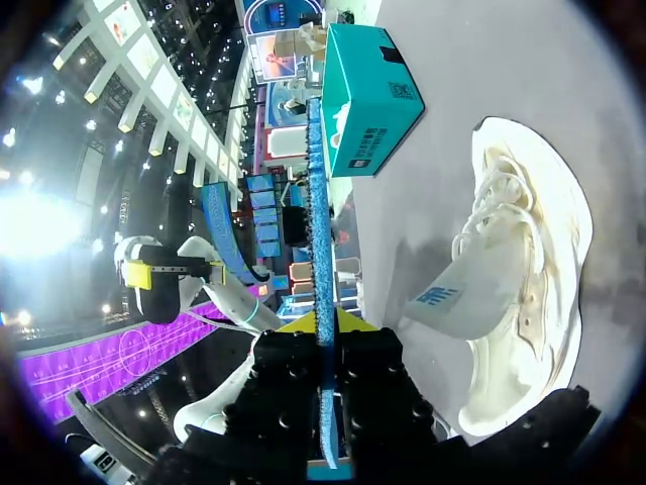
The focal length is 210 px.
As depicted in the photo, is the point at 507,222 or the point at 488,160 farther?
the point at 488,160

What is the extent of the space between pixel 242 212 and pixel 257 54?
586.7 centimetres

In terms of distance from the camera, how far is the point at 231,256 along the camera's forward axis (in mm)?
7351

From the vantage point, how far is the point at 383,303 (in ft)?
2.214

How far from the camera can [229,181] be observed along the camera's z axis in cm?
763.6

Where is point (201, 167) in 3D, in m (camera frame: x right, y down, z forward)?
(-4.447, -2.292, 6.378)

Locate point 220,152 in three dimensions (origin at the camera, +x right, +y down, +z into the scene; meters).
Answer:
(-4.160, -3.120, 7.194)

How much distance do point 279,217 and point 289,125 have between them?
343.0cm

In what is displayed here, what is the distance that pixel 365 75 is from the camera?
30.2 cm

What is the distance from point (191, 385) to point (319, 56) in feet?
31.618

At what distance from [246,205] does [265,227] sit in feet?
3.853

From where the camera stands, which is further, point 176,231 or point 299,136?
point 299,136

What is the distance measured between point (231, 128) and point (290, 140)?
2.714m

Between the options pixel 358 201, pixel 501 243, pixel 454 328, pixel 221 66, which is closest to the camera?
pixel 454 328

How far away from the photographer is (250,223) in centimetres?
774.1

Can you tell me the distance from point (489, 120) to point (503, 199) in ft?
0.265

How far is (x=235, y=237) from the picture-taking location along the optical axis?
7.238m

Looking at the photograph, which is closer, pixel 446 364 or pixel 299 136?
pixel 446 364

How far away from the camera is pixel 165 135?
447.0cm

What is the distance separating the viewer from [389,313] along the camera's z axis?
2.038 ft

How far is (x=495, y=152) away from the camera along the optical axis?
13.8 centimetres

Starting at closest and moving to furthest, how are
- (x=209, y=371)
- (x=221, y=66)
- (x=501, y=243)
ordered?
(x=501, y=243) → (x=209, y=371) → (x=221, y=66)

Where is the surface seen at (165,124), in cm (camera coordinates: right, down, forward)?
(-475.5, -314.5, 432.4)
